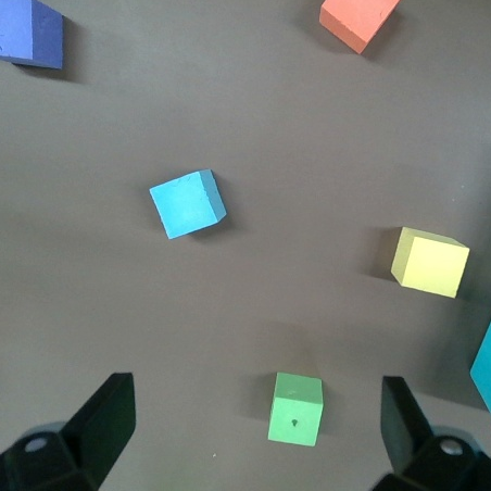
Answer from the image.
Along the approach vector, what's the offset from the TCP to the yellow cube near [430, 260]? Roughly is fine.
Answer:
30 centimetres
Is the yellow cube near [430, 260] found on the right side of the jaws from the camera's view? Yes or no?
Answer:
yes
